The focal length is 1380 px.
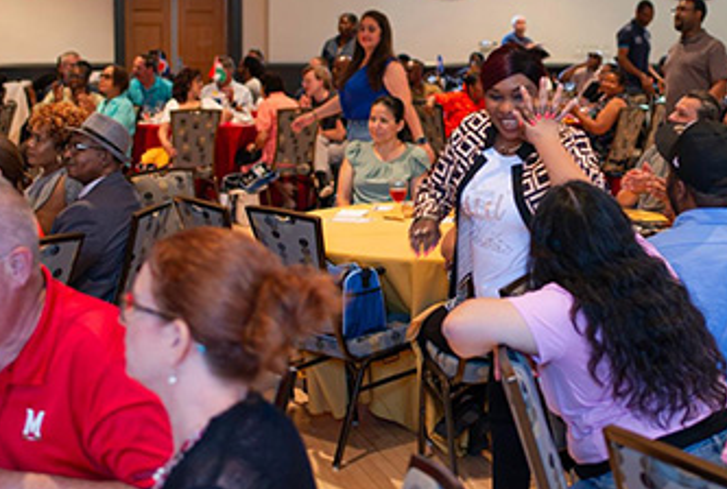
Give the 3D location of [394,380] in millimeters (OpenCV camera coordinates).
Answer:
(128, 557, 5709)

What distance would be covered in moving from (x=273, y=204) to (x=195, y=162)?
1470mm

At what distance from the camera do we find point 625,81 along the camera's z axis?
14.5 m

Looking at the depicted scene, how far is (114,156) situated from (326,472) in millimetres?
1437

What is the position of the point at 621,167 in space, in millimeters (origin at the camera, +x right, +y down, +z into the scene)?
(2235, -671, 11859)

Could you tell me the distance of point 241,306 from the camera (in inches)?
74.9

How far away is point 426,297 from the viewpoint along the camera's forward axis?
17.8 feet

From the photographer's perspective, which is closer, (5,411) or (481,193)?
(5,411)

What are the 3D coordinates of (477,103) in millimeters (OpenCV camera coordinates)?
(987, -1228, 12001)

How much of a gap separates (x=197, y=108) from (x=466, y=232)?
24.4ft

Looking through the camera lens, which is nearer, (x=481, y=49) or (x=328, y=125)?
(x=328, y=125)

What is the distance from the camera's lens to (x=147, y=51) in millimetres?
16418

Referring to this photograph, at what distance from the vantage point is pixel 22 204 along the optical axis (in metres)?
2.61

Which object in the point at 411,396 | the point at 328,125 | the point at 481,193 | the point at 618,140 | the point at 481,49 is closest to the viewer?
the point at 481,193

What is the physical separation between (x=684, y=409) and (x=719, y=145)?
84 cm

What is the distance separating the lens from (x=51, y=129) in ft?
17.1

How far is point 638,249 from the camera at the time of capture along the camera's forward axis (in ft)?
10.2

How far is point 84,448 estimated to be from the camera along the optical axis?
251cm

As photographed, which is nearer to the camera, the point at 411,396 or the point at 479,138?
the point at 479,138

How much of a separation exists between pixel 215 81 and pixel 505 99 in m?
9.94

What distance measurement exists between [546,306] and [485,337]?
0.50 ft

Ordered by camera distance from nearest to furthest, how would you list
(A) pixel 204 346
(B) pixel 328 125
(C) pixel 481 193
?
1. (A) pixel 204 346
2. (C) pixel 481 193
3. (B) pixel 328 125

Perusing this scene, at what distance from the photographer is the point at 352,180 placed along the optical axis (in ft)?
22.5
